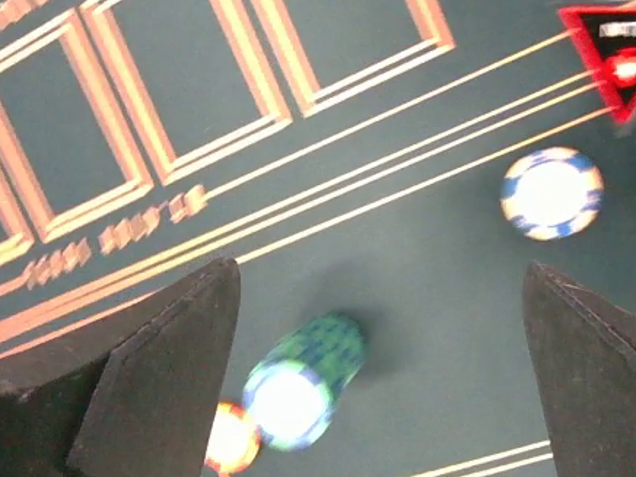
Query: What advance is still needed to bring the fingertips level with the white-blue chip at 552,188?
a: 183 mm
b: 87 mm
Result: b
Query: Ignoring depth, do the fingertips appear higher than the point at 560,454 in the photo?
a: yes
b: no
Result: a
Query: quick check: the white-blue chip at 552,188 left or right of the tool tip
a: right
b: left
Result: a
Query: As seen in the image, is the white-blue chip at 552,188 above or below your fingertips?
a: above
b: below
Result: a
